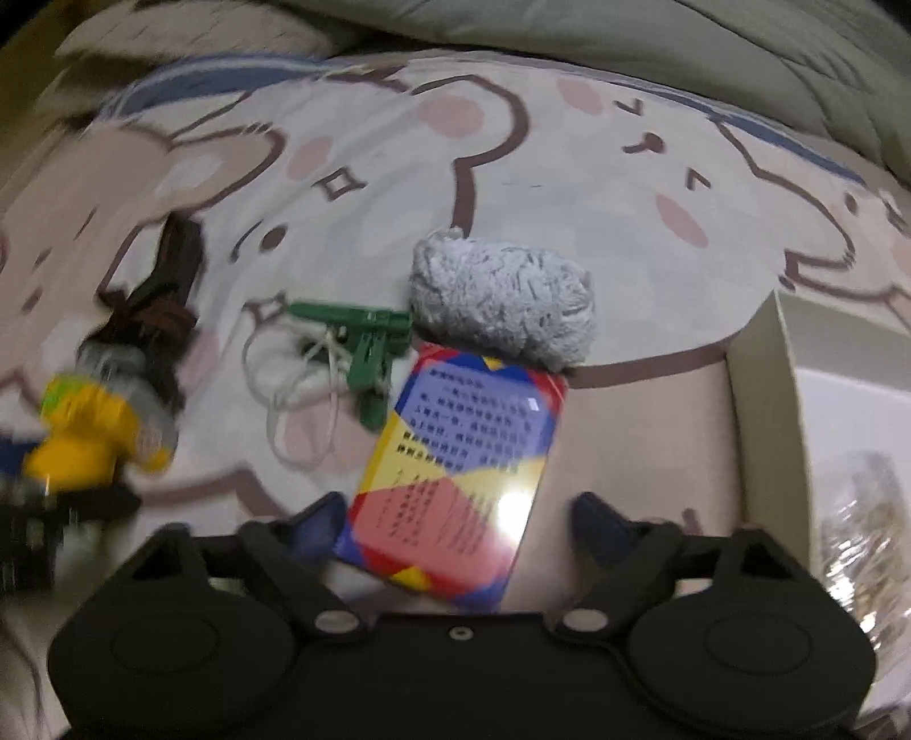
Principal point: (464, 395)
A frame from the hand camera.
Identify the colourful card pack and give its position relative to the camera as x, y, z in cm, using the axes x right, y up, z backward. (-0.3, -2.6, -14.0)
